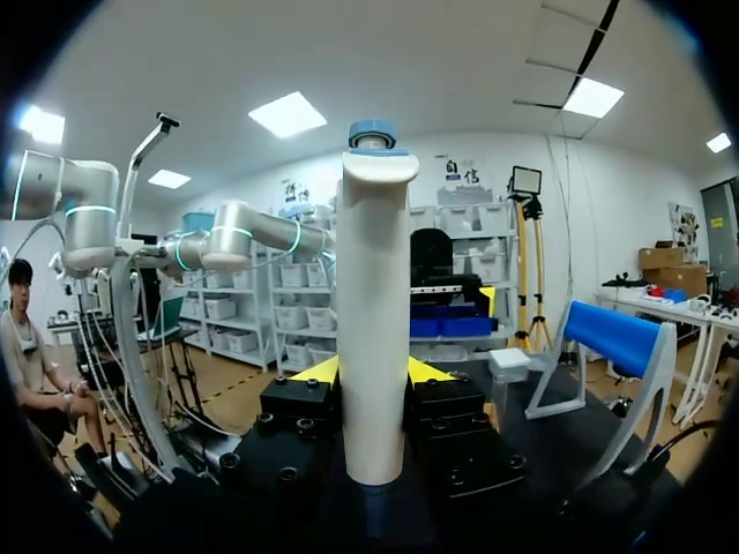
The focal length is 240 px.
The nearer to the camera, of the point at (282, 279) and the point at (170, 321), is the point at (170, 321).
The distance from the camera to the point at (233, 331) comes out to 283 centimeters.
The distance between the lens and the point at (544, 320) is 173 centimeters.
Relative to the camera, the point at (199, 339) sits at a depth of 293 centimeters.
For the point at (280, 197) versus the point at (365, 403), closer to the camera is the point at (365, 403).
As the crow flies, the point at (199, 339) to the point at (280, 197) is 249 centimeters.
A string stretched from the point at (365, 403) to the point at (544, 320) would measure 227 centimeters.
